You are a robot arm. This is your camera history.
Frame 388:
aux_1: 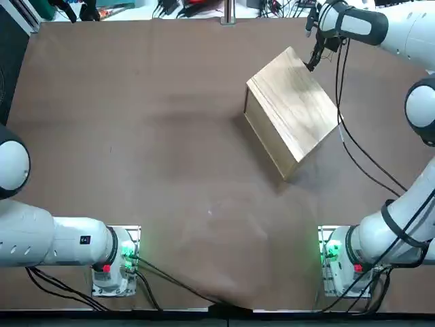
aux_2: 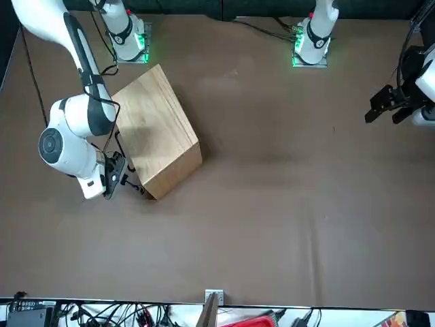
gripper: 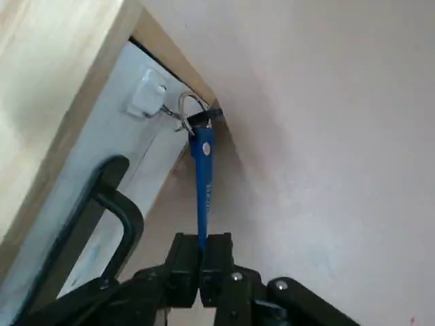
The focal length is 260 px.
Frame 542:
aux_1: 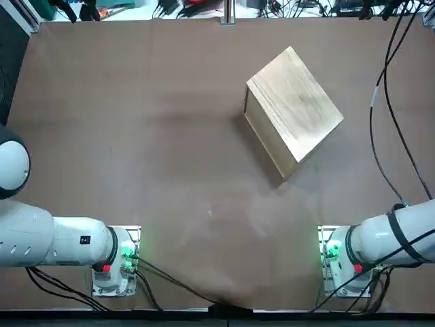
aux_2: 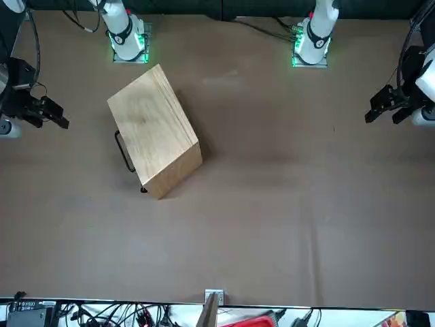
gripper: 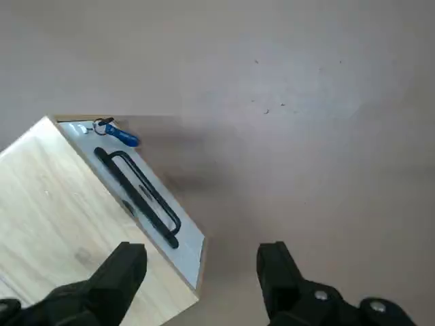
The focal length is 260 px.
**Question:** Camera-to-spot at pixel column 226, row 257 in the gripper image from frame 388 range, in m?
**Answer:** 0.119

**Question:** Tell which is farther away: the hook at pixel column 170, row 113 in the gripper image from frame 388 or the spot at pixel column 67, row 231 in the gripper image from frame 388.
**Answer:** hook at pixel column 170, row 113 in the gripper image from frame 388

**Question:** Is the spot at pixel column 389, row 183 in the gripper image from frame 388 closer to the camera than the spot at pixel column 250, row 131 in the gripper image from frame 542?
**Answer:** Yes.

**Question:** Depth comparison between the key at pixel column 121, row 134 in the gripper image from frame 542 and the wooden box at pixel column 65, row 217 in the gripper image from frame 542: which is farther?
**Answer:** key

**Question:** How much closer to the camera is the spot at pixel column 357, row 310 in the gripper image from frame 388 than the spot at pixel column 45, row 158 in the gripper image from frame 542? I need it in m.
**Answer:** 0.073

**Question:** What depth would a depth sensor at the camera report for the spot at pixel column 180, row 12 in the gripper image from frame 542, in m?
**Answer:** 0.516

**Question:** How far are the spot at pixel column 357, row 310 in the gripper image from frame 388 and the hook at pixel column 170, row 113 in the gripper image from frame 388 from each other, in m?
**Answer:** 0.295

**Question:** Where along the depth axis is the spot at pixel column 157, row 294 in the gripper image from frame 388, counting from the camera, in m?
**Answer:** 0.091

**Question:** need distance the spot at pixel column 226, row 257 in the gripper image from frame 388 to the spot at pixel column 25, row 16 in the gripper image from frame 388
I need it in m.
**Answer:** 0.121

